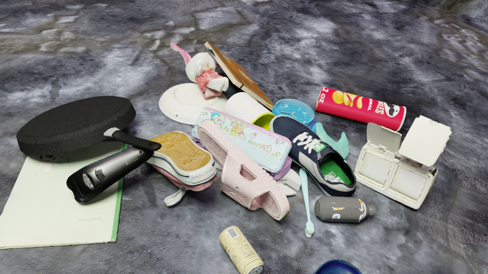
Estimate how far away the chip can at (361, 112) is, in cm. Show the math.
Edges: (318, 98), (404, 120)
Actual span across the view ≈ 23.7 cm
Span in pixels = √((404 - 318)² + (120 - 98)²) = 89 px
Focal length ≈ 350 px
Depth = focal length · actual span / span in pixels = 350 · 23.7 / 89 = 93.2 cm
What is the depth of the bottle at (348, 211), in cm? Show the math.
Edges: (314, 208), (375, 211)
Actual span across the view ≈ 11.4 cm
Span in pixels = √((375 - 314)² + (211 - 208)²) = 61 px
Depth = focal length · actual span / span in pixels = 350 · 11.4 / 61 = 65.4 cm
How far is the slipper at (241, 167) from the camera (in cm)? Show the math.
Edges: (197, 128), (288, 213)
Actual span across the view ≈ 22.7 cm
Span in pixels = √((288 - 197)² + (213 - 128)²) = 125 px
Depth = focal length · actual span / span in pixels = 350 · 22.7 / 125 = 63.6 cm
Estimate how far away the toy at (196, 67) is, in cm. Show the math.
Edges: (172, 42), (212, 97)
Actual span across the view ≈ 17.4 cm
Span in pixels = √((212 - 172)² + (97 - 42)²) = 68 px
Depth = focal length · actual span / span in pixels = 350 · 17.4 / 68 = 89.6 cm
